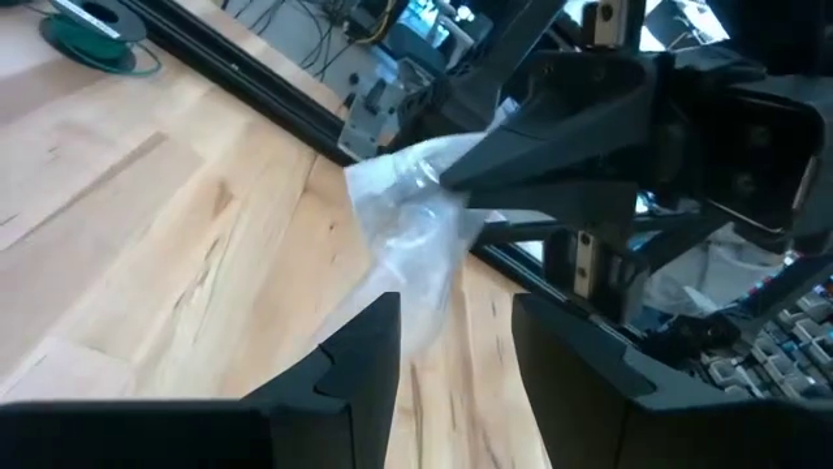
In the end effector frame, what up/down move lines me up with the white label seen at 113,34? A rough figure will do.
up: 10 cm
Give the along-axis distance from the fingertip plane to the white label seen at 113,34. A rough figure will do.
28 cm
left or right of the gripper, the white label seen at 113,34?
left
